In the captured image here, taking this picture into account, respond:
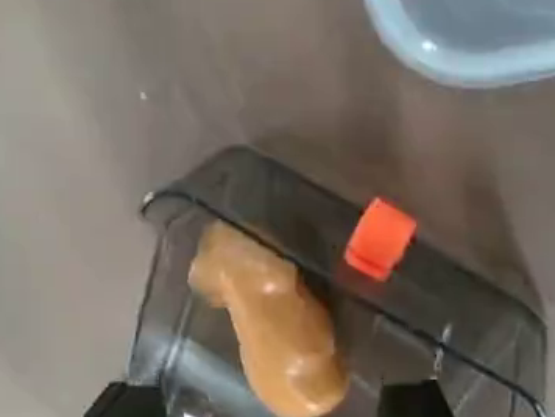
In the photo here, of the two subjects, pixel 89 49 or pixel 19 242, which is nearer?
pixel 89 49

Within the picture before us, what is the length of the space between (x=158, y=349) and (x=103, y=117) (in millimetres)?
107

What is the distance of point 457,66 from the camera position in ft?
0.545

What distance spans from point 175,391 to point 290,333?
88 mm

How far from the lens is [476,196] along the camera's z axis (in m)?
0.183

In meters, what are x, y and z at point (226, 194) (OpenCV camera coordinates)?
(-0.016, -0.004, 0.190)

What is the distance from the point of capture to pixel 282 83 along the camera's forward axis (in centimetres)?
19.5

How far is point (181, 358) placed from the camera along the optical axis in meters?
0.269

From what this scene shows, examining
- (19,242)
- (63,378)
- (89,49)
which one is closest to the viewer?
(89,49)

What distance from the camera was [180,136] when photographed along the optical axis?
224 mm

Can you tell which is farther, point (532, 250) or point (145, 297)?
point (145, 297)

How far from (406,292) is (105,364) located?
0.196 meters

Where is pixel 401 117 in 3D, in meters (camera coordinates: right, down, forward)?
(0.038, -0.028, 0.182)

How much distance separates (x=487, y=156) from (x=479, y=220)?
22 mm

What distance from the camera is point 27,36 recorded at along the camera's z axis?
235 mm

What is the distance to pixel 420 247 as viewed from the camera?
19.6 cm

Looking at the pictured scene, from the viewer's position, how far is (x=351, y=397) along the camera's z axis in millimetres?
245

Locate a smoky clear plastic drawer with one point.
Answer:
[496,406]
